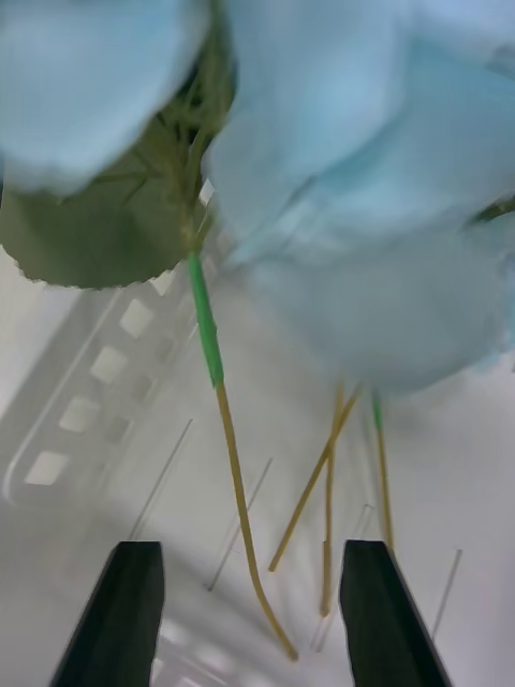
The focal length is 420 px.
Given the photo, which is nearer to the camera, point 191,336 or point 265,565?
point 265,565

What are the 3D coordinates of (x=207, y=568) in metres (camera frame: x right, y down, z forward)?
(-0.025, 0.118, 0.219)

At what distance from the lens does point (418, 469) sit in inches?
9.01

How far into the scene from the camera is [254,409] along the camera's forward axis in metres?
0.244

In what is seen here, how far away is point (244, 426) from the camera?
241mm

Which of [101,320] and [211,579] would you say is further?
[211,579]

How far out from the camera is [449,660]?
0.198 m

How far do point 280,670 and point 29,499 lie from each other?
0.145m

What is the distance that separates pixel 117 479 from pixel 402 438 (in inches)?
6.34

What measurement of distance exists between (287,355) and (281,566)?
0.114 metres

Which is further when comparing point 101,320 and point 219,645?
point 219,645

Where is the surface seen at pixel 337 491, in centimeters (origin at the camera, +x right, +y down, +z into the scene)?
(4.5, 8.0, 22.8)

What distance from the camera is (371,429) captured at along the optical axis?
23.7 cm

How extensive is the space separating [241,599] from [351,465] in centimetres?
8.9

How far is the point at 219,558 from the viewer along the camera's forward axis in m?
0.220

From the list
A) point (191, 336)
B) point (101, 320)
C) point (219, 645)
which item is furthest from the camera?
point (191, 336)

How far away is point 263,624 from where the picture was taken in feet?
0.687

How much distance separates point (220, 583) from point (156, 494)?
5.7cm

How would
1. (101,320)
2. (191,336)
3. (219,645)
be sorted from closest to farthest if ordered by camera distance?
(101,320)
(219,645)
(191,336)

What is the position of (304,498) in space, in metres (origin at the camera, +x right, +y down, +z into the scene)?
(0.026, 0.084, 0.227)

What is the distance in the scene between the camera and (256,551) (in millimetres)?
220

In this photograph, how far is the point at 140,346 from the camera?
0.215m

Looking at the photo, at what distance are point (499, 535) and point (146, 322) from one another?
212mm
